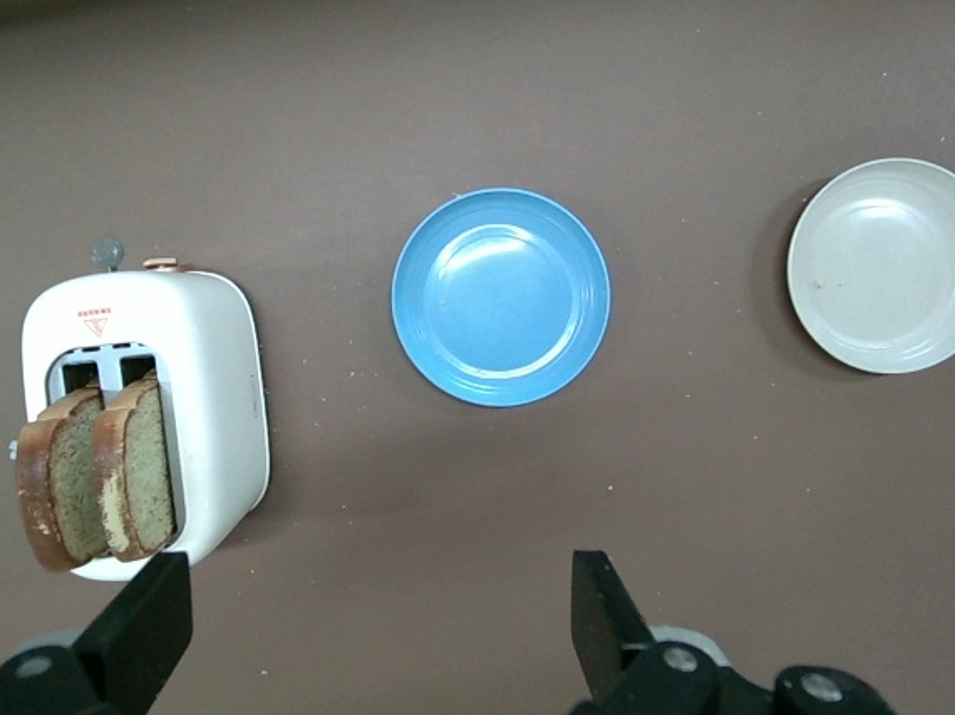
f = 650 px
Question: in gripper frame, up/down to the white toaster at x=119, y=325 (centimetres)? Return JSON. Positive means up.
Answer: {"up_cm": 3.3}

Question: How much more forward travel do the fingers need to be level with the white toaster (centimetres)? Return JSON.
Answer: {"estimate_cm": 29.1}

Question: To grab the white toaster, do I steer left or right? Return JSON.
Answer: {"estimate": "left"}

Question: How far am I from the bread slice at x=56, y=459, measured at the fingertips (centimetres)? Return JSON.
Answer: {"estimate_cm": 31.6}

